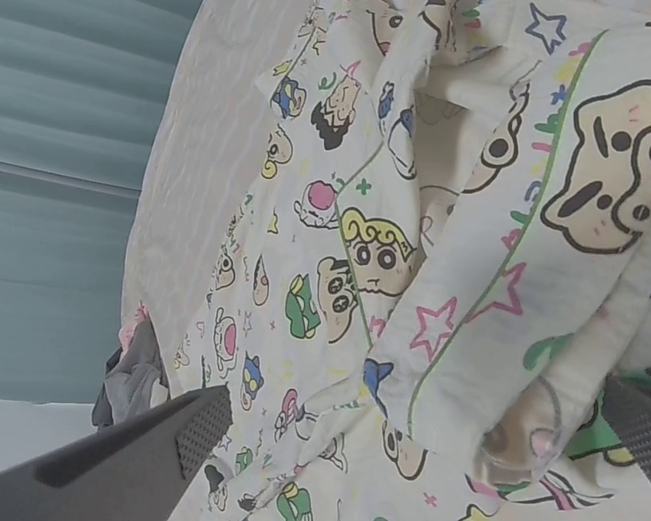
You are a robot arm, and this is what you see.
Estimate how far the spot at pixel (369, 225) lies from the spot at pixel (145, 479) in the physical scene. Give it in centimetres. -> 14.7 cm
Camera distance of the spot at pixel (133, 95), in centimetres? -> 143.1 cm
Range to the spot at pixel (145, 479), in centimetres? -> 7.1 cm
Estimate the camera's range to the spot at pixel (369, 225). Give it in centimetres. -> 19.3 cm
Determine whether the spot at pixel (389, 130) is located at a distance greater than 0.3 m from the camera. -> no
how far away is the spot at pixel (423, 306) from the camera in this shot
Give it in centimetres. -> 13.6 cm
